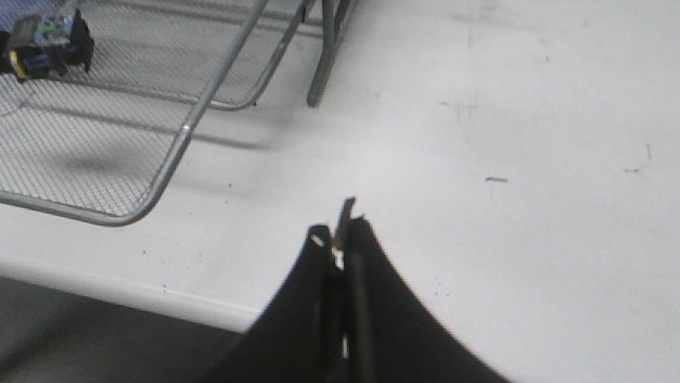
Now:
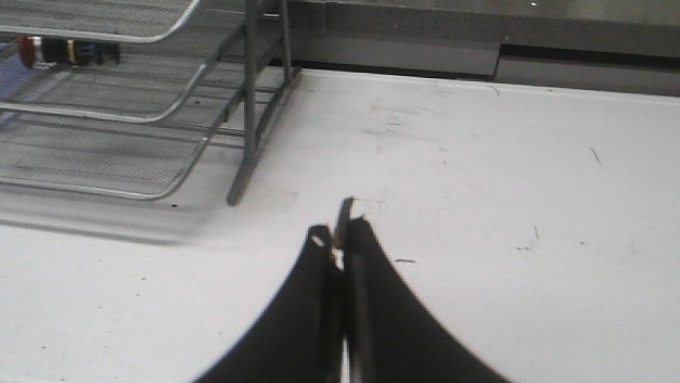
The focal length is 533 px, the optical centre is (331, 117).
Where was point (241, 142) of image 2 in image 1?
[319, 31]
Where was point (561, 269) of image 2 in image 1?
[671, 196]
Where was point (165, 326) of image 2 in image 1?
[253, 237]
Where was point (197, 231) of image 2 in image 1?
[279, 135]
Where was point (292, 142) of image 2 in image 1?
[374, 31]
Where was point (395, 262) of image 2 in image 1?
[484, 179]
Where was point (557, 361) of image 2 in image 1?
[656, 303]
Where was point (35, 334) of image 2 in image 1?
[134, 239]
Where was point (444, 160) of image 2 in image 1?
[545, 55]
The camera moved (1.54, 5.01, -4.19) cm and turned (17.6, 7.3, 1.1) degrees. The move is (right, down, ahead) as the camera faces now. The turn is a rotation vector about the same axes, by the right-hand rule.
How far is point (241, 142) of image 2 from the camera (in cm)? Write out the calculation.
In image 1: (319, 31)
Lens distortion: small
Without the rotation = (319, 31) rotated by (-17.6, -7.3, -1.1) degrees = (250, 197)
Shift in y = 197 - 142 = 55 px
Pixels from centre = 197 - 117 = 80 px
Depth = (focal length · move down - pixels from centre · move ahead) / shift = (533 · 5.01 - 80 · (-4.19)) / 55 = (2670.33 - (-335.2)) / 55 = 3005.53 / 55 = 54.6 cm
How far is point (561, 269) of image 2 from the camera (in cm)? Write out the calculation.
In image 1: (671, 196)
Lens distortion: small
Without the rotation = (671, 196) rotated by (-17.6, -7.3, -1.1) degrees = (611, 358)
Shift in y = 358 - 269 = 89 px
Pixels from centre = 358 - 117 = 241 px
Depth = (focal length · move down - pixels from centre · move ahead) / shift = (533 · 5.01 - 241 · (-4.19)) / 89 = (2670.33 - (-1009.79)) / 89 = 3680.12 / 89 = 41.3 cm
